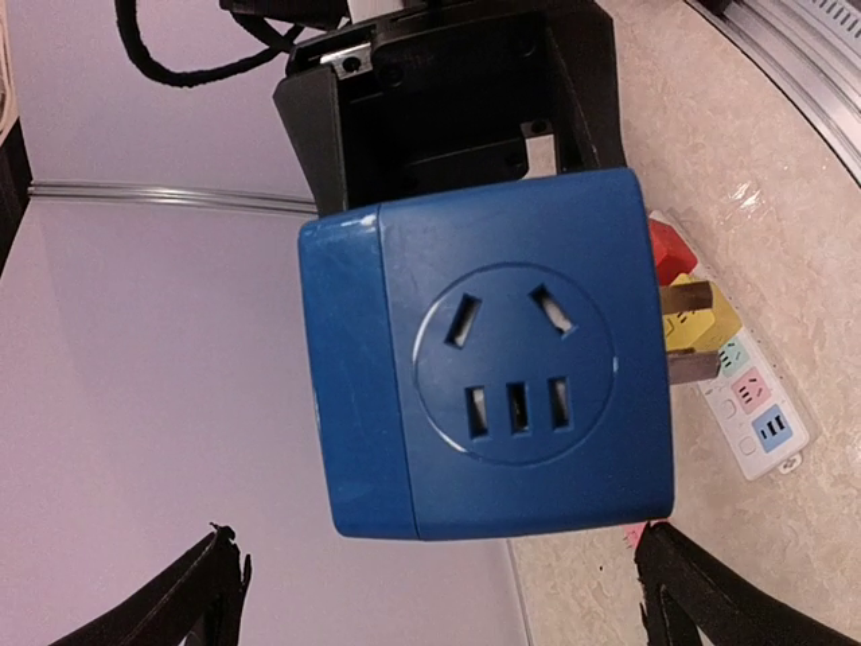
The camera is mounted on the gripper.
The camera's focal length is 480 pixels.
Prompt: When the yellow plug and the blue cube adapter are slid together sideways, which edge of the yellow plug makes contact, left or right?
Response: Left

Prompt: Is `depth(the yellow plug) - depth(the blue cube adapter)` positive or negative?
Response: Positive

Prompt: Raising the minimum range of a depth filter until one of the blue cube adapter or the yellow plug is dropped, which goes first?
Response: The blue cube adapter

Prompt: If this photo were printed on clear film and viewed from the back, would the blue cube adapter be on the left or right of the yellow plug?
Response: Right

